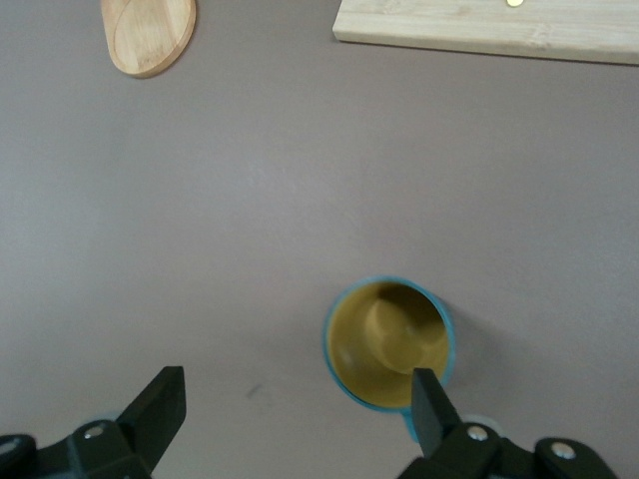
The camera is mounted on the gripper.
depth to point <471, 362>: 30.4 centimeters
point <610, 100> depth: 29.7 centimeters
straight-line distance point <63, 309> to point <610, 100>: 60.9 centimeters
point <334, 196> → point <144, 401> length: 27.4 centimeters
Euclidean point <261, 306>–point <471, 362>: 19.6 centimeters
front-most of point <261, 306>, point <144, 401>: point <144, 401>
point <572, 417> vs point <334, 196> nearer camera: point <572, 417>
